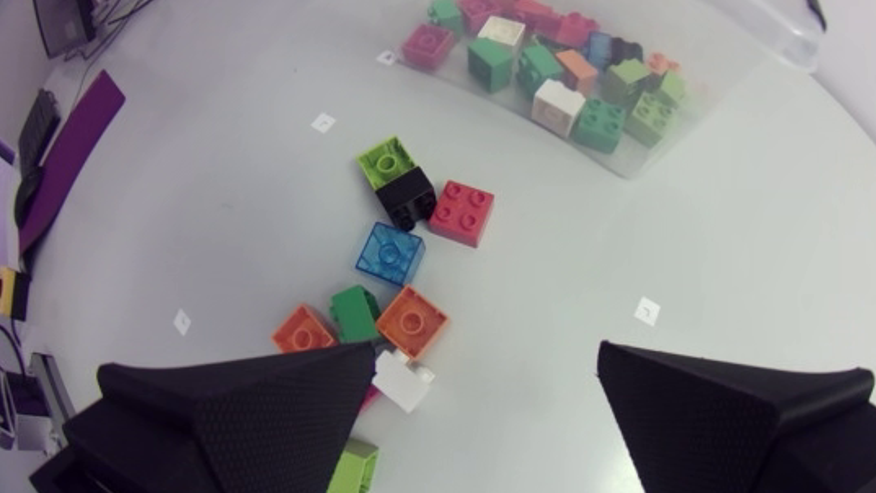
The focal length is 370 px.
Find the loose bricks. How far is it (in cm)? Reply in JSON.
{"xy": [411, 320], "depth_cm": 20.6}
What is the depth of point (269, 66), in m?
0.286
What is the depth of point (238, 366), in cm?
6.1
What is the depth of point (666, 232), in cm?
24.8
